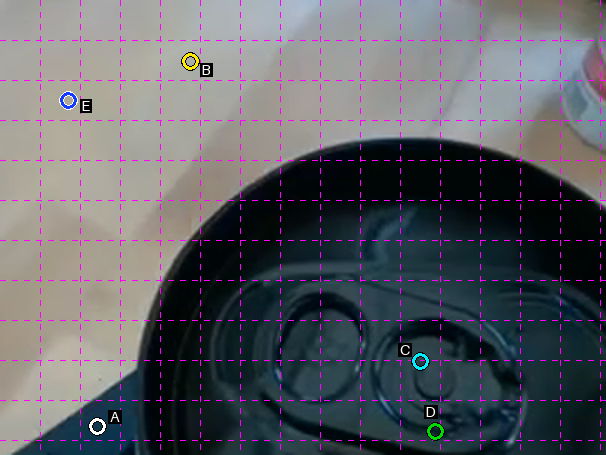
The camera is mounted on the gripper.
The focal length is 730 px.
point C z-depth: 74 millimetres
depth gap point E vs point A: 286 millimetres
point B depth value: 391 millimetres
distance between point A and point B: 334 millimetres
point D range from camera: 70 millimetres
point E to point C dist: 325 millimetres
